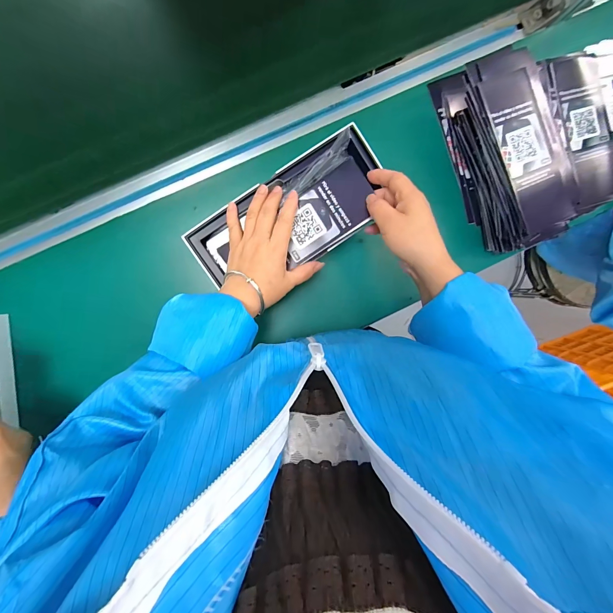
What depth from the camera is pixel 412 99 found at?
0.46 m

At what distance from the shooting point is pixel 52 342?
0.47m

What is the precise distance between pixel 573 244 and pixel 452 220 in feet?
1.16

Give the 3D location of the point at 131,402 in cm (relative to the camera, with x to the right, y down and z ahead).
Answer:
(-15.5, 8.5, 27.3)

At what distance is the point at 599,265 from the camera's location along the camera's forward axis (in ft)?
1.93

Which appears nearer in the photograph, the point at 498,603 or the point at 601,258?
the point at 498,603

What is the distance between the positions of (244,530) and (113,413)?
21.1 centimetres

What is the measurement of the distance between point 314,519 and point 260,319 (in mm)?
354

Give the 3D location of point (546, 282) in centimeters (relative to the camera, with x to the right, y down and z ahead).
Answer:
(63.1, -6.3, 81.3)

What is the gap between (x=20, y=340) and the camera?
1.474 ft

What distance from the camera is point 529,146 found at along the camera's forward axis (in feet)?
1.29

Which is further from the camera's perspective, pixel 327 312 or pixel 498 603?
pixel 327 312

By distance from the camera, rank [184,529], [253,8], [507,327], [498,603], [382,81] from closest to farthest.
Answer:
[498,603]
[184,529]
[507,327]
[382,81]
[253,8]

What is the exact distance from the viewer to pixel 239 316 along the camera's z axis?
326 millimetres

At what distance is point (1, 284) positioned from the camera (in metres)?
0.43

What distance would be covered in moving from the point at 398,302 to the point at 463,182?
0.21 meters

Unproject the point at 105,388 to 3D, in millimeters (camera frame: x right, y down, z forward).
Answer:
(-184, 75, 283)

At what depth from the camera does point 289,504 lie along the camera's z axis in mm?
146

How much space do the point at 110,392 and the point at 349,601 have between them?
260 mm

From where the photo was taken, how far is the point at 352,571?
0.12 meters

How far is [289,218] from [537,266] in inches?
30.46

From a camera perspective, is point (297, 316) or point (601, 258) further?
point (601, 258)

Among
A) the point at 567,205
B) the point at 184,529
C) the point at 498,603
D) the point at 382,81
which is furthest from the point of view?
the point at 382,81
